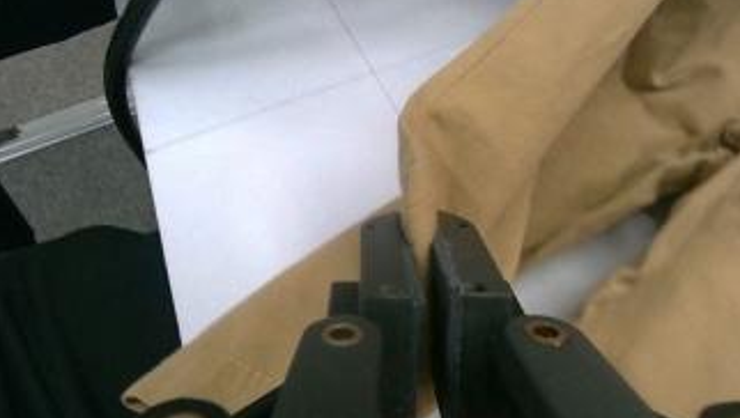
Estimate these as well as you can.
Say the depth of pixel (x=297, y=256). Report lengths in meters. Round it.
Around 0.18 m.
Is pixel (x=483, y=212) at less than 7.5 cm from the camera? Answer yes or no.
No.
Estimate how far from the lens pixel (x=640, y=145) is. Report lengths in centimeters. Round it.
Close to 20 cm.
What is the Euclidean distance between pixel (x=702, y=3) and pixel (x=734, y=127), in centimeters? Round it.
Roughly 7 cm.
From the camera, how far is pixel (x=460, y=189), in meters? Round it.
Roughly 0.15 m.
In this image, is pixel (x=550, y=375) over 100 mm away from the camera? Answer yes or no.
No.
